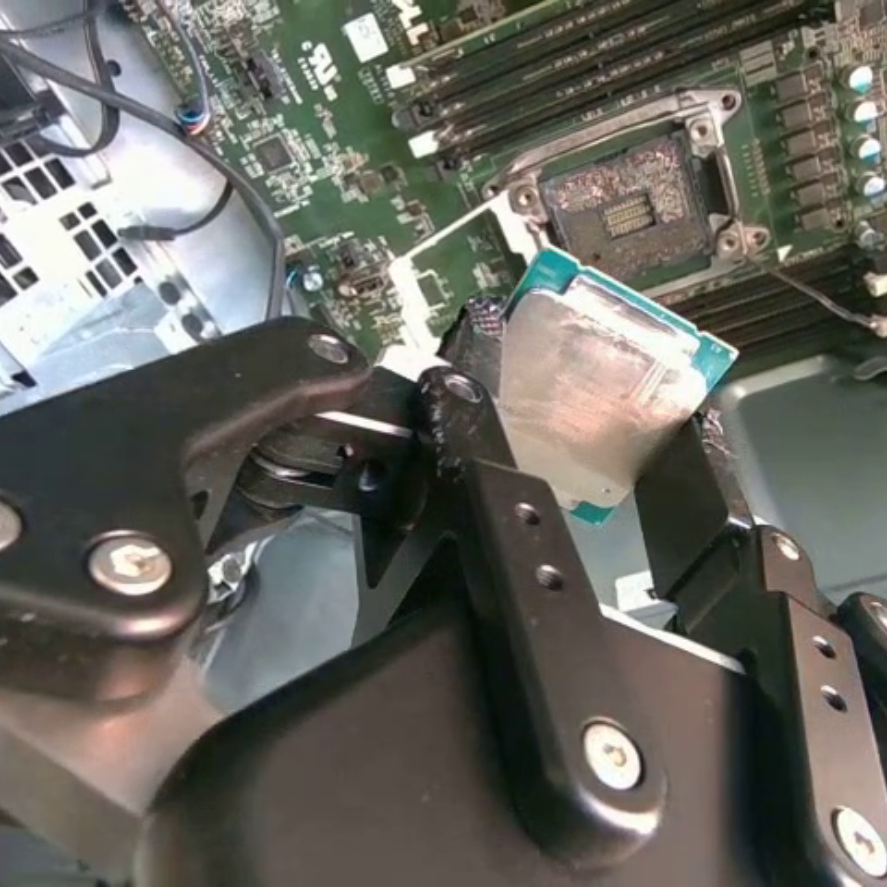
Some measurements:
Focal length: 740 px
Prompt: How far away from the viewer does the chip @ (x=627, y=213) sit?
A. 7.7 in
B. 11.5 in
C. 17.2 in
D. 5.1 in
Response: B

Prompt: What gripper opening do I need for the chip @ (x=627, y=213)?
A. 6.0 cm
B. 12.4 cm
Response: A

